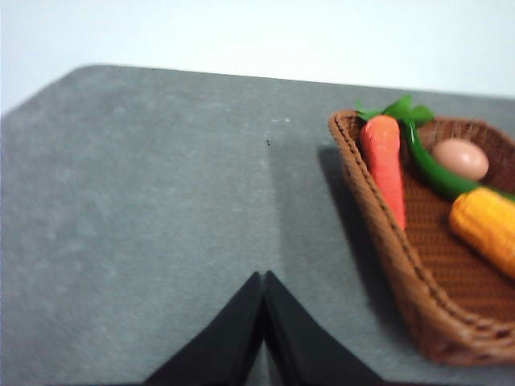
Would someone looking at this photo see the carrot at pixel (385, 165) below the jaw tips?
no
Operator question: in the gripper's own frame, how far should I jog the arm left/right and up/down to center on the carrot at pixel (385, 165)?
right by 116 mm; down by 26 mm
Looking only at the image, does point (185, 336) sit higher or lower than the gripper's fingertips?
lower
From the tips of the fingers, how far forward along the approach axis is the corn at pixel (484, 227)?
approximately 158 mm
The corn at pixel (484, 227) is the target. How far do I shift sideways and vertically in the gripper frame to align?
right by 174 mm; down by 57 mm
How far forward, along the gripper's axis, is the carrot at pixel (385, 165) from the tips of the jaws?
approximately 232 mm
